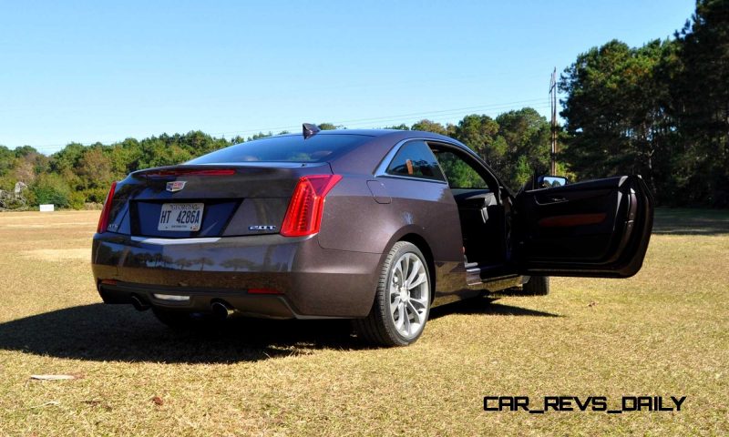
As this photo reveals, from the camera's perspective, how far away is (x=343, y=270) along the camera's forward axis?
4043 millimetres

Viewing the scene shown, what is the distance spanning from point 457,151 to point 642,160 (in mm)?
53363

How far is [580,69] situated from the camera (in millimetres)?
60250

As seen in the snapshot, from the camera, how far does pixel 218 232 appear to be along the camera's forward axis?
3.97 metres

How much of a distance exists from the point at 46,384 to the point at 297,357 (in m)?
1.46

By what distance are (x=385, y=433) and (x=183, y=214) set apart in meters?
1.96

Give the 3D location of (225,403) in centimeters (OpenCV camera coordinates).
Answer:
(-69, 92, 330)

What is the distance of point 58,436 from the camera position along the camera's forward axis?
2.86 m

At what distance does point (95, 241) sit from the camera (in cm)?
455

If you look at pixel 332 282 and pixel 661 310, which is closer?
pixel 332 282

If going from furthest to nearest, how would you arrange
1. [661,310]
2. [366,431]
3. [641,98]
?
[641,98] → [661,310] → [366,431]

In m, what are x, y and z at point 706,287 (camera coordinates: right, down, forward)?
(3.90, 0.78, 7.63)

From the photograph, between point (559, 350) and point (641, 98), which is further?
point (641, 98)

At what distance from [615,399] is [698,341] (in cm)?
174

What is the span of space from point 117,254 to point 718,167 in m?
40.3

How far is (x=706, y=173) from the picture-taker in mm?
40562

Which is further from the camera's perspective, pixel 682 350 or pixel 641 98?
pixel 641 98

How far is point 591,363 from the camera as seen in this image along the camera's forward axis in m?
4.12

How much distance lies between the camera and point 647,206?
5.43m

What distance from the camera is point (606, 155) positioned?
187 ft

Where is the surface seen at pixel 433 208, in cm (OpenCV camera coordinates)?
(51, -8, 494)

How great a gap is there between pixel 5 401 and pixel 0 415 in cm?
23

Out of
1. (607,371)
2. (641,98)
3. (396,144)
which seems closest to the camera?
(607,371)
